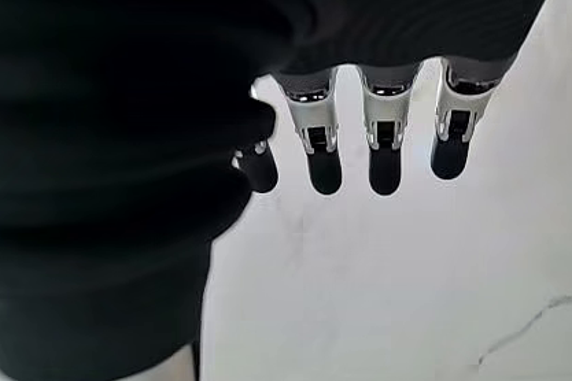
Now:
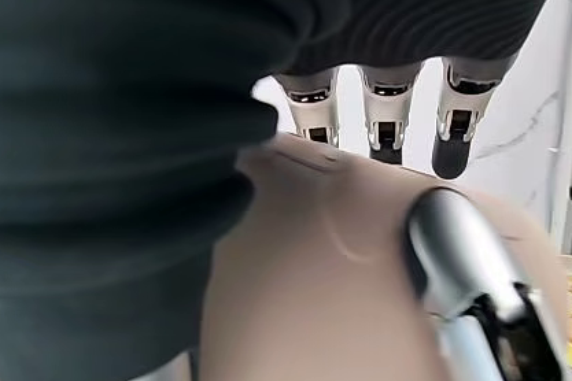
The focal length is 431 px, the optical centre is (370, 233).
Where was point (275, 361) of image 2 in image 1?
out of view
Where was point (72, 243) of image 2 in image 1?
on the gripper
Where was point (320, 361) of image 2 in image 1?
out of view
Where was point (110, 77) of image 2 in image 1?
on the gripper
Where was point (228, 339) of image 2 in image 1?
out of view
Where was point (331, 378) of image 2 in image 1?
out of view
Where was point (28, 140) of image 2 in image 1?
on the gripper
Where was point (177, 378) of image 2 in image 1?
on the gripper
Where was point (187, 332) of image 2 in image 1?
on the gripper
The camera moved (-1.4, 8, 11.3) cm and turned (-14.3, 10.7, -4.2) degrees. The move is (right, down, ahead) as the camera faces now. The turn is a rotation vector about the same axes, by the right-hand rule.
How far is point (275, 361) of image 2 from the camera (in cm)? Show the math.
Match in image 1: out of view, so can't triangulate
Depth ≈ 11.2 cm
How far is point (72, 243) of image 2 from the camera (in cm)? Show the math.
Match in image 1: it moves with the camera, so can't triangulate
Depth ≈ 5.6 cm
